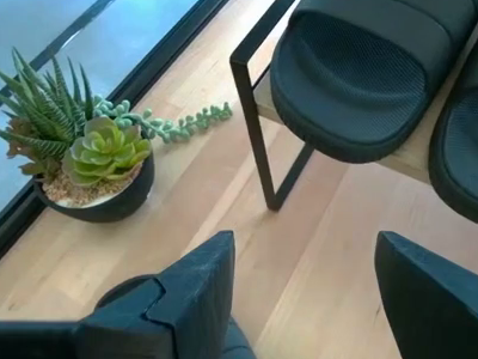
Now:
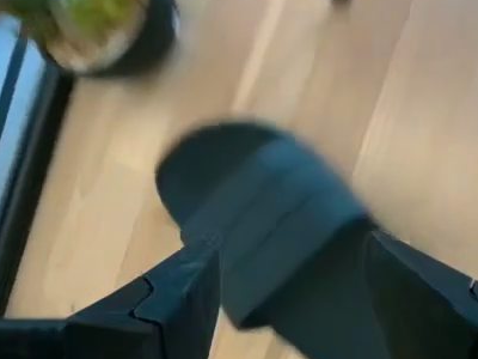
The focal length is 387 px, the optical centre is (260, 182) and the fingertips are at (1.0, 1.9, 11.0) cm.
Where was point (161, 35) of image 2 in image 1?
[136, 199]
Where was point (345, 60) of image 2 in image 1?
[268, 251]
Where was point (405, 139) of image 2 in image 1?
[301, 319]
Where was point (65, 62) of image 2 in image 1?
[53, 197]
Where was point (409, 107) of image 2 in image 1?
[309, 294]
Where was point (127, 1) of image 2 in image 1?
[122, 172]
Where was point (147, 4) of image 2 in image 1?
[135, 177]
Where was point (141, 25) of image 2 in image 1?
[124, 189]
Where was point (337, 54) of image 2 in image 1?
[262, 246]
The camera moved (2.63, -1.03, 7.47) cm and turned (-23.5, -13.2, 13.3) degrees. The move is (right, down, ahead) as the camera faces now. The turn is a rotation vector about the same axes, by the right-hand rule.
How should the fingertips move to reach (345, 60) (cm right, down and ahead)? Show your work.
Same point in image 1: (268, 251)
Lens distortion: small, but the parallax is too slight for a reliable depth
Estimated depth ~ 24.4 cm
Right of the camera = (x - centre x) * depth / focal length = (345 - 260) * 24.4 / 387 = 5.4 cm
Down from the camera = (y - centre y) * depth / focal length = (60 - 182) * 24.4 / 387 = -7.7 cm
From the fingertips = (right, down, depth) - fingertips = (5.4, -7.7, 24.4) - (1.0, 1.9, 11.0) = (4.4, -9.6, 13.4) cm
Between the fingers? no
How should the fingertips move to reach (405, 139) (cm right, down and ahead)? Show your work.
Same point in image 1: (301, 319)
Lens distortion: small
Without the rotation = (301, 319) rotated by (23.5, 13.2, -13.3) degrees = (404, 135)
Shift in y = 135 - 139 = -4 px, too small to triangulate
Estimated depth ~ 22.7 cm
Right of the camera = (x - centre x) * depth / focal length = (405 - 260) * 22.7 / 387 = 8.5 cm
Down from the camera = (y - centre y) * depth / focal length = (139 - 182) * 22.7 / 387 = -2.5 cm
From the fingertips = (right, down, depth) - fingertips = (8.5, -2.5, 22.7) - (1.0, 1.9, 11.0) = (7.5, -4.4, 11.7) cm
Between the fingers? no
